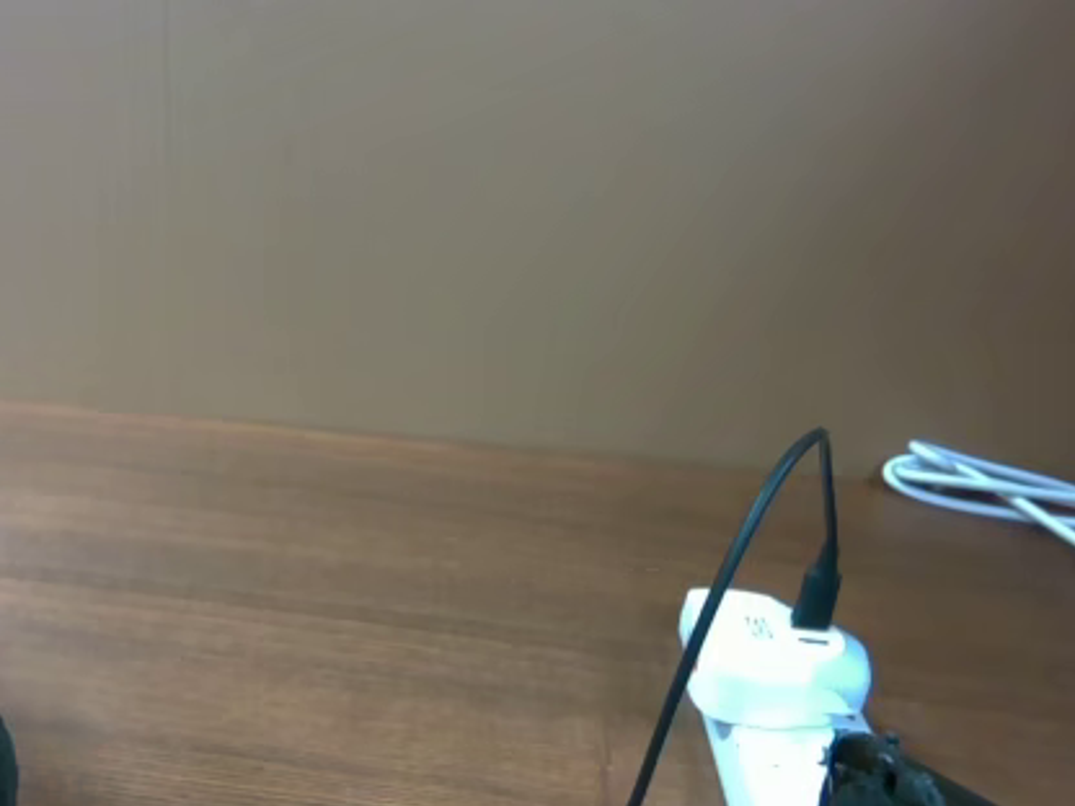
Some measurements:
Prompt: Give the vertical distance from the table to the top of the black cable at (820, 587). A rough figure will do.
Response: 9 cm

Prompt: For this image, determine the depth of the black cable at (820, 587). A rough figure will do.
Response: 34 cm

